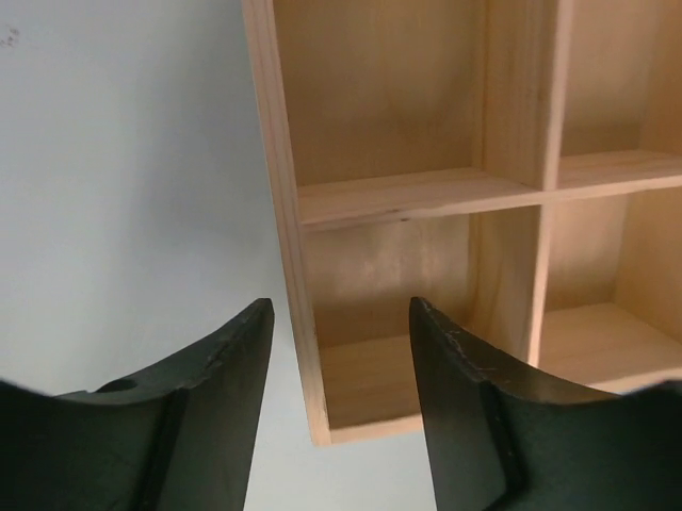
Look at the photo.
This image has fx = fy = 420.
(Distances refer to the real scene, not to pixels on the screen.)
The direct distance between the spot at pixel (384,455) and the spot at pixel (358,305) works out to 9.5 cm.
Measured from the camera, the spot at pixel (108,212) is 16.0 cm away.
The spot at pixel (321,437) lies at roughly 13.7 cm from the camera.
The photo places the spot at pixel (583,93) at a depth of 16.0 cm.
